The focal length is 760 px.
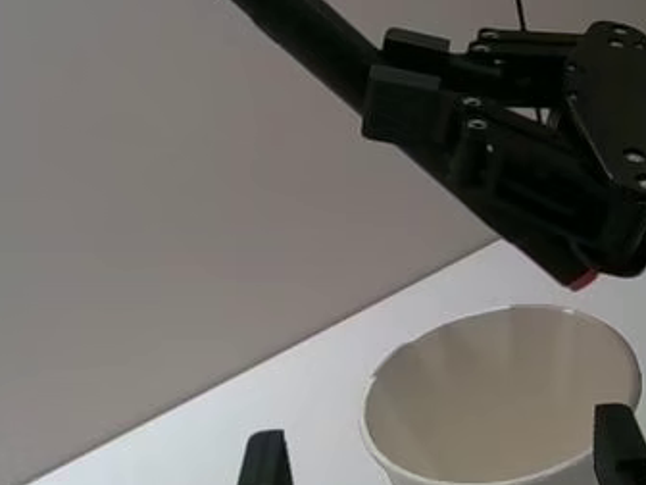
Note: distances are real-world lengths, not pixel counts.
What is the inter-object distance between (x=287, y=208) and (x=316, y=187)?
22mm

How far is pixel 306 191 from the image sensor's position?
466 millimetres

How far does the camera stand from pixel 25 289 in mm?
411

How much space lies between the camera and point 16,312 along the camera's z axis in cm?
41.2

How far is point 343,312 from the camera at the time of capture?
0.50 meters

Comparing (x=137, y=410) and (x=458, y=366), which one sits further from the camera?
(x=137, y=410)

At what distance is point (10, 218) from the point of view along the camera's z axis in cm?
39.8

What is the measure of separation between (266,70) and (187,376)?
0.19 m

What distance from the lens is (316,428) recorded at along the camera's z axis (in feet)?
1.38

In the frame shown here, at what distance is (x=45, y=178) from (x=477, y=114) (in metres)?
0.30

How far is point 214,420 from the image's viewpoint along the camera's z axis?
452 mm

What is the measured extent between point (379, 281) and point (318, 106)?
5.03 inches

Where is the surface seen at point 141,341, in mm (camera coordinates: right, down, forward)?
(-101, 55, 447)

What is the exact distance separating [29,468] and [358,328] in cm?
20.2

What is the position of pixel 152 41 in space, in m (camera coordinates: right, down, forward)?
(-0.089, -0.106, 0.404)

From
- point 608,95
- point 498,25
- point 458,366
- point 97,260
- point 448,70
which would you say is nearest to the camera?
point 608,95

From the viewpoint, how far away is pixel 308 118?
1.487 feet

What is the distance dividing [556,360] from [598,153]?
119 millimetres

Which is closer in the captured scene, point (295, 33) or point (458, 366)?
point (295, 33)

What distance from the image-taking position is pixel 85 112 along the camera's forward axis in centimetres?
39.9

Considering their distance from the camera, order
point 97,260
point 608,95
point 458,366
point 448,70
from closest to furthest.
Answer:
point 608,95 → point 448,70 → point 458,366 → point 97,260

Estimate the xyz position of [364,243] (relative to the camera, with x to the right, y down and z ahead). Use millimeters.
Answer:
(28, 0, 495)

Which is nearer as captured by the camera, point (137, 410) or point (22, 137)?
point (22, 137)
